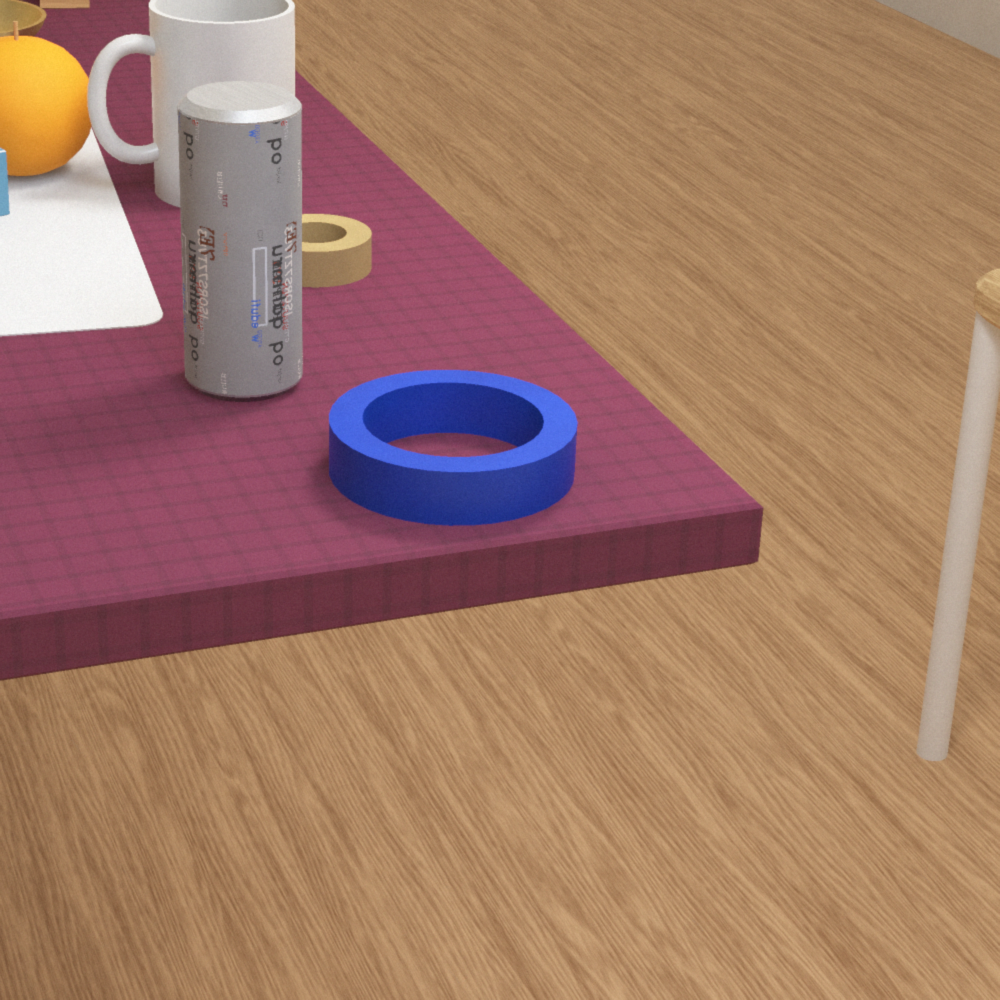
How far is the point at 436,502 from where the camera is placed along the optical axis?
3.011 feet

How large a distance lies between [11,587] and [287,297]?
211 mm

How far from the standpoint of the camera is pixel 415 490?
91.7 centimetres

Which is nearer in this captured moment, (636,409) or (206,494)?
(206,494)

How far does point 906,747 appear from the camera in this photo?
6.889 feet

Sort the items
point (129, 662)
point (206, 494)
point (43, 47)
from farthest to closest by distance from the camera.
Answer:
1. point (129, 662)
2. point (43, 47)
3. point (206, 494)

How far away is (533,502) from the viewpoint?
931 mm

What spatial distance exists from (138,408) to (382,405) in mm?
115

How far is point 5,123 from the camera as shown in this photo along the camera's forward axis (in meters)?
1.248

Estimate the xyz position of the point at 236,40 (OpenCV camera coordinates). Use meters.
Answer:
(-0.139, -0.243, 1.211)

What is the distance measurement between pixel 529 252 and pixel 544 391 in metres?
2.282

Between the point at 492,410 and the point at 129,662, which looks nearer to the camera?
the point at 492,410

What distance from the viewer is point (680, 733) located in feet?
6.915

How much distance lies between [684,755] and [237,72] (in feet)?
3.339

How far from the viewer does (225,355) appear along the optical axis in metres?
1.011

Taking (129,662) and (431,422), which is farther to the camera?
(129,662)

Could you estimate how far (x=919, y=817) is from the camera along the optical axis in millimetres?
1998

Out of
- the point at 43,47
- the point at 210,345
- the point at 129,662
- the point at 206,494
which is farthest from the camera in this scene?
the point at 129,662

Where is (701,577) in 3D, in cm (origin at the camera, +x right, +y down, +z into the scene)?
(21.0, 8.1, 238.4)

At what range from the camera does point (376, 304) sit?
113.7 cm

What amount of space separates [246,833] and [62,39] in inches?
28.06

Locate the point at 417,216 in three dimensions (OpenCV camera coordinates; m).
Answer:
(-0.045, -0.156, 1.257)

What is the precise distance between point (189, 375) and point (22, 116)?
29.3 centimetres
